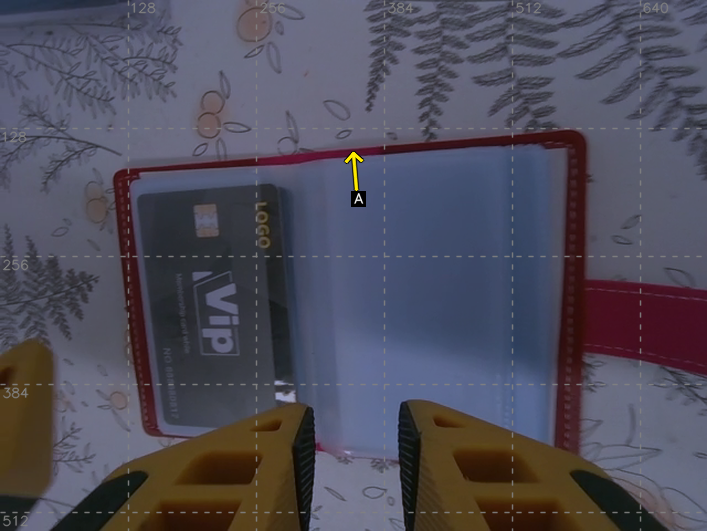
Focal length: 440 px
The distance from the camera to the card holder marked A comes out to 14.0cm.
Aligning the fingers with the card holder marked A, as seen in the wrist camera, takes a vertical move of 4.2cm up.
